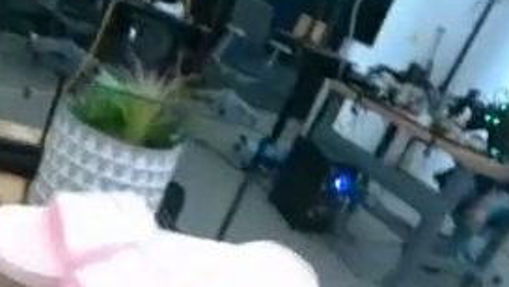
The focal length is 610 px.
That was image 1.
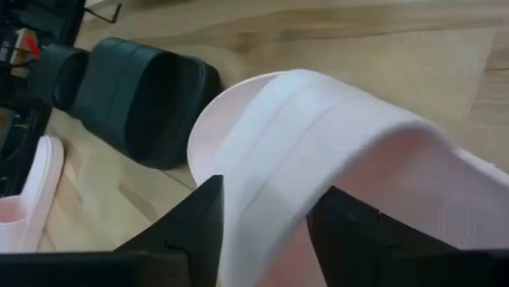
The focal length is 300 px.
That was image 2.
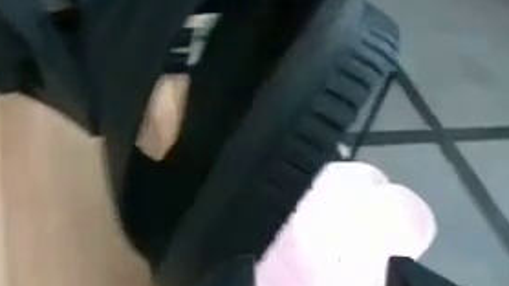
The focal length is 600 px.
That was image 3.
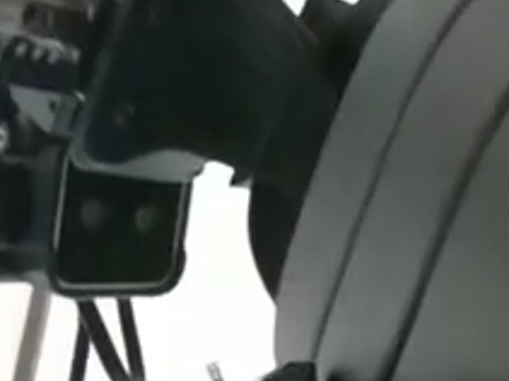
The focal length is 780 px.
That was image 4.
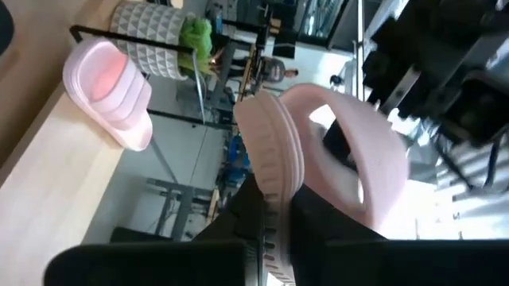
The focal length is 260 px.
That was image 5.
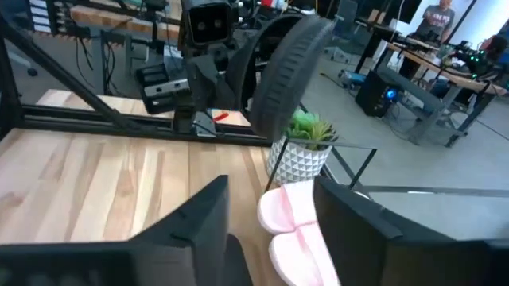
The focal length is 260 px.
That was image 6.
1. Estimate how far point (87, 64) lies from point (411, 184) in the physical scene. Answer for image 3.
1.94 meters
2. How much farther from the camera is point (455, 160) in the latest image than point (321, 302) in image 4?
2.95 meters
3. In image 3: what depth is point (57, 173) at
0.62 meters
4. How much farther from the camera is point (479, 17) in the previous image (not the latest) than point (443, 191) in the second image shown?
0.06 meters
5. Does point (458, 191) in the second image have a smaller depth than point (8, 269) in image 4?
yes
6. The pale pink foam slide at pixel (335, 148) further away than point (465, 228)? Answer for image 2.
no
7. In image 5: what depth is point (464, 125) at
0.23 meters
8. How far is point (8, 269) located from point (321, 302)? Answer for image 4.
0.13 meters
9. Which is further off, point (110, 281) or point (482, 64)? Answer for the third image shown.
point (482, 64)
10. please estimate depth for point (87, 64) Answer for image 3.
0.22 meters
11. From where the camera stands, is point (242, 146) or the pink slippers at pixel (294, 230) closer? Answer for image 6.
the pink slippers at pixel (294, 230)
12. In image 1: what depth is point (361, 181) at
3.91 meters
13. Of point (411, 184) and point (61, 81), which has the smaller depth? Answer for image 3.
point (61, 81)
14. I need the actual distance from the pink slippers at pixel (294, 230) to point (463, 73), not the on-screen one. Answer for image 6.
3.42 meters
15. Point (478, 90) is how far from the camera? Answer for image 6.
2.80 meters
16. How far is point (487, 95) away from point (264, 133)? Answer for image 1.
1.93 meters
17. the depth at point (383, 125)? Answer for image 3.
2.26 meters
